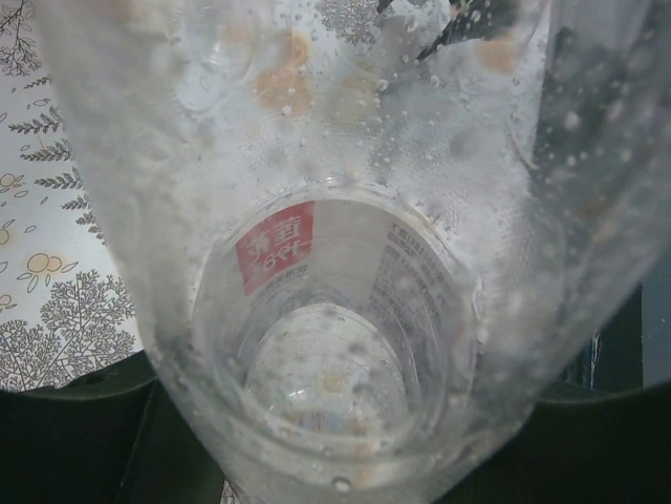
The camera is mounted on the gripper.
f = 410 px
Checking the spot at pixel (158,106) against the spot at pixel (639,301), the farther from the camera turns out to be the spot at pixel (639,301).
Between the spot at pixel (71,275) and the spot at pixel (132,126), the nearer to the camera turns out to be the spot at pixel (71,275).
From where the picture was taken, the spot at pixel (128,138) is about 274 millimeters away.
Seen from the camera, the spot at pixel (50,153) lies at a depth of 243 millimeters.
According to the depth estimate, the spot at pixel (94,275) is 234 millimeters from the camera.
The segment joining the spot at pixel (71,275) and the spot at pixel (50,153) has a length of 76 millimeters.
